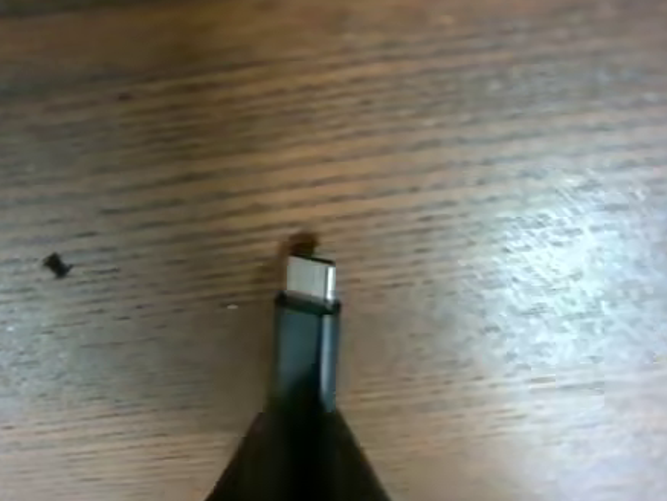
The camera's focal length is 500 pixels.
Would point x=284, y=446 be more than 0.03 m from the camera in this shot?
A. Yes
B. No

A

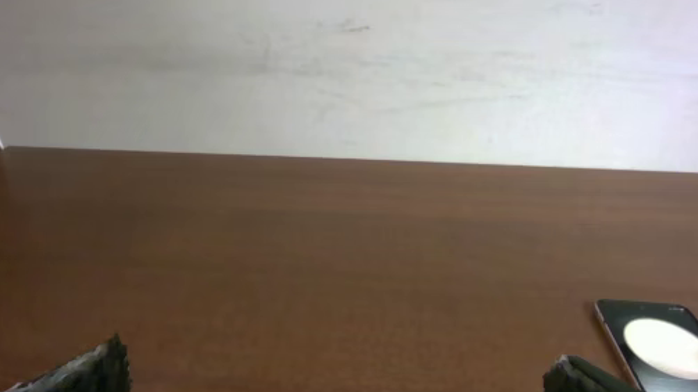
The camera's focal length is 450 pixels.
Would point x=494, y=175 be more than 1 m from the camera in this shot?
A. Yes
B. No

B

